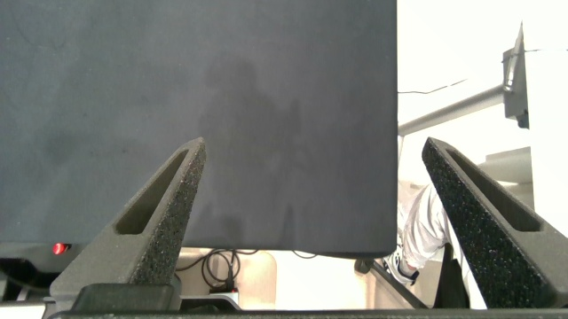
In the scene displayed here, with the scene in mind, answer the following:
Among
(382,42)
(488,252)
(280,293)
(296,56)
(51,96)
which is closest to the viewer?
(488,252)

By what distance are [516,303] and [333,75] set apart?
15.01 inches

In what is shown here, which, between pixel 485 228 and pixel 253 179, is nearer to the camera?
pixel 485 228

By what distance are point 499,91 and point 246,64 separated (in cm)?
63.6

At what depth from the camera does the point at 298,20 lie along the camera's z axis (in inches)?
16.45

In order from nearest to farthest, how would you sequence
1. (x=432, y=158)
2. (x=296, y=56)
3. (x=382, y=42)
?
(x=432, y=158) → (x=296, y=56) → (x=382, y=42)

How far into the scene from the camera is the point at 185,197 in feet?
0.342

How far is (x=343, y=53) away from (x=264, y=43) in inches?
4.72

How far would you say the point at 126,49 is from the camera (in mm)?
350

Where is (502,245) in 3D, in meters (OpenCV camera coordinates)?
(0.059, 0.024, 0.078)

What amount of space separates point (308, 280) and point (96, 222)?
0.986 metres

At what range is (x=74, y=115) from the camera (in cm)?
32.5

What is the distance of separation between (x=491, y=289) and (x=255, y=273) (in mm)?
1116

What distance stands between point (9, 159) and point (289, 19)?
377 mm

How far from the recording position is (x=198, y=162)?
118 mm

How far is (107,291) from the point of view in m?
0.061

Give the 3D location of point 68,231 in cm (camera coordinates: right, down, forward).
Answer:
(-23.7, 7.8, 30.9)

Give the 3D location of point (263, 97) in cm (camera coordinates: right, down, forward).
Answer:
(-3.3, -8.3, 38.7)

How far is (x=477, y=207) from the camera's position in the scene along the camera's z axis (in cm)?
8.9

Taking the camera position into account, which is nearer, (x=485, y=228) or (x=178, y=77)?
(x=485, y=228)

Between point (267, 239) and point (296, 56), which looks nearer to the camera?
point (267, 239)

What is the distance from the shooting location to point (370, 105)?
43.0 cm

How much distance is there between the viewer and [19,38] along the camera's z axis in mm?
322
